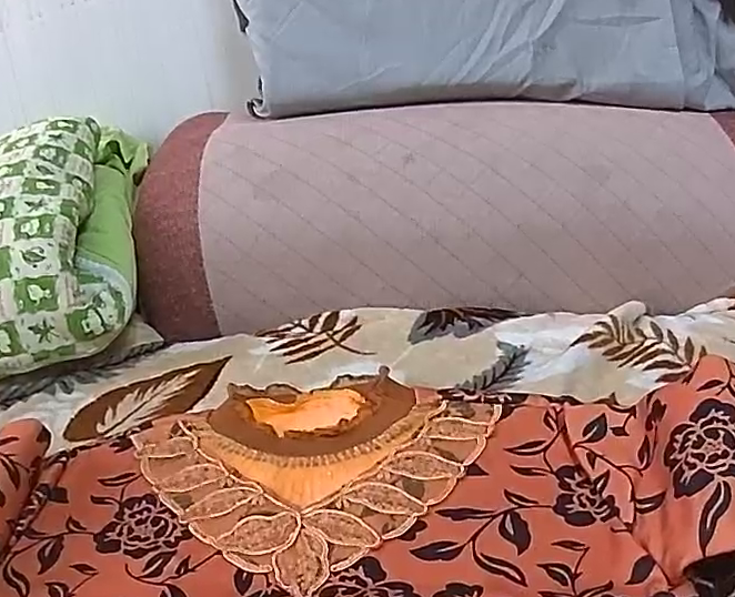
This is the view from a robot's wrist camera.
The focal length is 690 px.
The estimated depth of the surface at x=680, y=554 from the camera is 13.8 inches.
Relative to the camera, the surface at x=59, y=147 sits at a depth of 30.6 inches.
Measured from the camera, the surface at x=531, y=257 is 29.0 inches away.
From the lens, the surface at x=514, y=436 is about 19.9 inches away.
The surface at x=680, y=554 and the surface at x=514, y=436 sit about 6.9 inches from each other.
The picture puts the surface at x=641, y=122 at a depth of 30.6 inches.
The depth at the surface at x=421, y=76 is 31.8 inches.
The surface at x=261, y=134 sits 31.8 inches from the camera.
